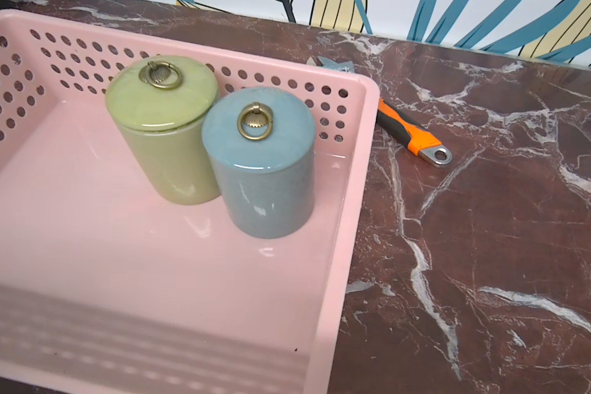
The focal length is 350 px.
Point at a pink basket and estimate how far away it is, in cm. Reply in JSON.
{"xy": [31, 270], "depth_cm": 27.5}
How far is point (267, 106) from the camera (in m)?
0.238
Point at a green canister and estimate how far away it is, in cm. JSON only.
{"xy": [161, 93], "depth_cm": 24.2}
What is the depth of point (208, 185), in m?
0.299
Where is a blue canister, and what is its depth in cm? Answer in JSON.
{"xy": [257, 132], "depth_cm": 23.1}
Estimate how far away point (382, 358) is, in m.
0.259
